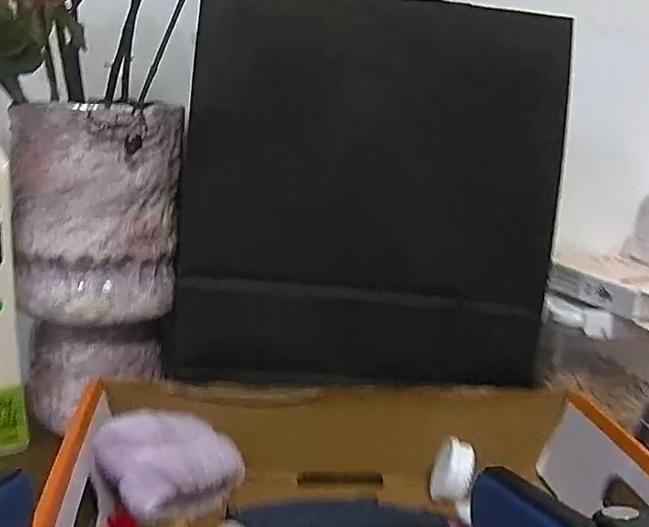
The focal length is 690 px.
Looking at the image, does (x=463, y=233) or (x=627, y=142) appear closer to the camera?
(x=463, y=233)

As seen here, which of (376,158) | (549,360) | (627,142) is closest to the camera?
(376,158)

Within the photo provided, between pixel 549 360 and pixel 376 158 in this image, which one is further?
pixel 549 360

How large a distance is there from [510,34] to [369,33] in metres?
0.094

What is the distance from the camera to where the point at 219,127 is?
43.3cm

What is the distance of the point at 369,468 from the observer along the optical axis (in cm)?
44.8

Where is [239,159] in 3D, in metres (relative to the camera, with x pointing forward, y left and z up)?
(0.439, 0.054, 0.067)

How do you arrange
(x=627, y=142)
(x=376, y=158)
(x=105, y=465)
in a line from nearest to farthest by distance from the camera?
(x=105, y=465)
(x=376, y=158)
(x=627, y=142)

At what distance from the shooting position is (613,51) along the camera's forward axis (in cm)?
54.5

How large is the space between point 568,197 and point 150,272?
0.357 meters

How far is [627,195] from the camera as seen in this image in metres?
0.575

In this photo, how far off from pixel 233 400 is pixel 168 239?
119 mm

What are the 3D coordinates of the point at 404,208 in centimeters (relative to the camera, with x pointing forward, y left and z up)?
(44.9, -5.2, 3.6)

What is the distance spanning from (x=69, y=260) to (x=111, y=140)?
0.268 ft

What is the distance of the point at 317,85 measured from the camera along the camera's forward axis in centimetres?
43.3

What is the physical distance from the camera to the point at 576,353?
0.483 metres

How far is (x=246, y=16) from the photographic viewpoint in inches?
16.64

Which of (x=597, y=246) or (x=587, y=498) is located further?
(x=597, y=246)

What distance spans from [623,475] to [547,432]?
88mm

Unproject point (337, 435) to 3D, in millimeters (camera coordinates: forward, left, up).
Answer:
(438, -10, -111)

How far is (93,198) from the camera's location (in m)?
0.415

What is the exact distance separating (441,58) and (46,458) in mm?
378

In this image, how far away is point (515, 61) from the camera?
1.402 ft
